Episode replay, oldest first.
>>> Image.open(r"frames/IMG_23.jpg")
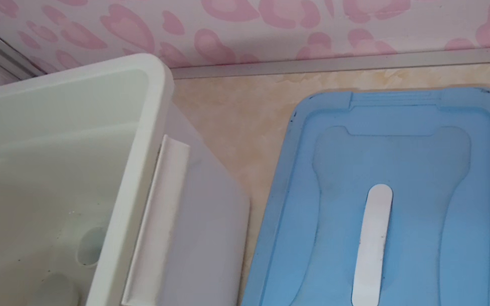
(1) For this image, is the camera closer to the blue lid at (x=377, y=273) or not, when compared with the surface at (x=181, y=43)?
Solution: yes
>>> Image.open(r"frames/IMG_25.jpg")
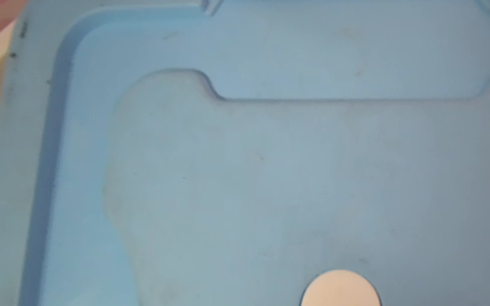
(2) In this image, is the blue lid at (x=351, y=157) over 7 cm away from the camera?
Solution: yes
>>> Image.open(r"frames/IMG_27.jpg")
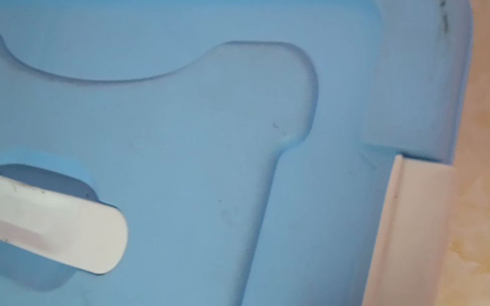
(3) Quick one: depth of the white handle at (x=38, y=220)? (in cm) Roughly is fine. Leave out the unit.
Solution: 17
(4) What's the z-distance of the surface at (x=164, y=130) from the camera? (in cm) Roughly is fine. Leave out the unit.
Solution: 15
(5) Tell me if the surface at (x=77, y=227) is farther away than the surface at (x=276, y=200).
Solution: yes
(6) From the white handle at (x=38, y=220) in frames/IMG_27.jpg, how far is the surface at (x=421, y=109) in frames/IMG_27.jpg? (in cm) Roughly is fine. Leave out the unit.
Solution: 16
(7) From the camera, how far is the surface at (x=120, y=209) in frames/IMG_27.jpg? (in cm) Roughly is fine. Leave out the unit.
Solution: 15
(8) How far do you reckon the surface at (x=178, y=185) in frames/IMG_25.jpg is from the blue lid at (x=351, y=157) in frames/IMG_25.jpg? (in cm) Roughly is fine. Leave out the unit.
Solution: 6
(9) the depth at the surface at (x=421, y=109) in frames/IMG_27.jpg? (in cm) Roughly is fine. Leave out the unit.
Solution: 9
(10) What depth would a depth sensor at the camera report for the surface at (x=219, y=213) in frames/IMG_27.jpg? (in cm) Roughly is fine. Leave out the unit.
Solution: 12
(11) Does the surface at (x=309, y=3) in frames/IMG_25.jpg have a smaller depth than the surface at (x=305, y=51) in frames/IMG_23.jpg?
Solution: yes
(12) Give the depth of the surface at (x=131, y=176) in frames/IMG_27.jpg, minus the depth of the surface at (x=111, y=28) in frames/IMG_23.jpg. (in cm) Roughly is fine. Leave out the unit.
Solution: -43
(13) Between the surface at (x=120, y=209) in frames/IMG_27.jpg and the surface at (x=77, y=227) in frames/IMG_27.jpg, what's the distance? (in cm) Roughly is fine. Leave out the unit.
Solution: 2
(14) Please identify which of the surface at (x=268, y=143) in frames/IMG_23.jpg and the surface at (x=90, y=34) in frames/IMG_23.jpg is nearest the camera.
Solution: surface at (x=268, y=143) in frames/IMG_23.jpg
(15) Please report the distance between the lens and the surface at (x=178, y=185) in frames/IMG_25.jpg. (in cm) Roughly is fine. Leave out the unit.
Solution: 12
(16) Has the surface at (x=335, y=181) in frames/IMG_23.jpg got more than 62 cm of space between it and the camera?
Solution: no
